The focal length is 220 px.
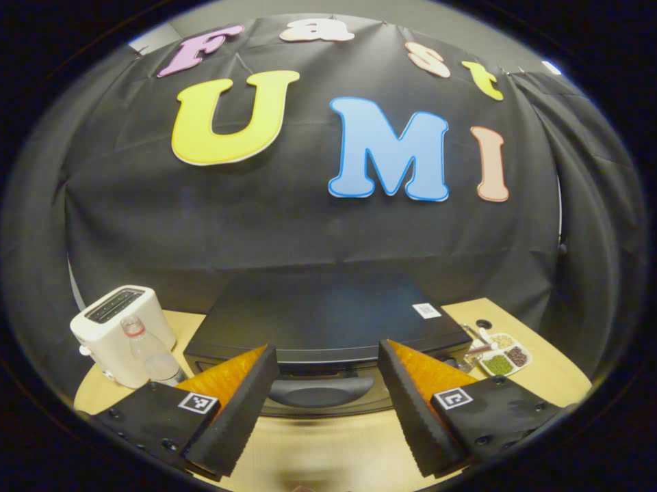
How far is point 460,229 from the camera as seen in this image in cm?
58.1

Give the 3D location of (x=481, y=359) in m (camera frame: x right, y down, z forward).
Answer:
(0.329, 0.270, 0.319)

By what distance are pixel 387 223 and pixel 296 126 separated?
1.161 ft

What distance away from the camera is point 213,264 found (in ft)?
1.625

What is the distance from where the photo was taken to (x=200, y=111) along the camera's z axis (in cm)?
38.4

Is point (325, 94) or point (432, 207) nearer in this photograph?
point (325, 94)

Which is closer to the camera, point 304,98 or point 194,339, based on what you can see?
point 194,339

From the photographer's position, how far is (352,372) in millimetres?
195

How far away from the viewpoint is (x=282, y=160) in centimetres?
46.1

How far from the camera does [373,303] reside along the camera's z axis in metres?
0.315

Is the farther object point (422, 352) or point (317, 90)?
point (317, 90)

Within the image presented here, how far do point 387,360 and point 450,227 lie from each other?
575 mm

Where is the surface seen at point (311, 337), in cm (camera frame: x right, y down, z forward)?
(-1.9, 12.0, 23.3)

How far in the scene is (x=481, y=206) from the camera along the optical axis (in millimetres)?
571

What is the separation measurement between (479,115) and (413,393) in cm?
88.4

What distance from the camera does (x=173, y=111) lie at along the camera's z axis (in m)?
0.368

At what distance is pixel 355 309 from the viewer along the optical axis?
0.297 meters

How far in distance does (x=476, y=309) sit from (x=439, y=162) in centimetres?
53.4

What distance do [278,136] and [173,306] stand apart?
24.56 inches

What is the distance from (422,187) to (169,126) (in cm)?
71.3

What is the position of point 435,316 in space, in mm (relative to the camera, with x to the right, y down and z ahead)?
(151, 112, 267)

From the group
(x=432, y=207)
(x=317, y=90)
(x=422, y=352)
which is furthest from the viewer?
(x=432, y=207)

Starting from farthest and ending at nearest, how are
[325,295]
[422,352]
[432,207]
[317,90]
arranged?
[432,207] > [317,90] > [325,295] > [422,352]
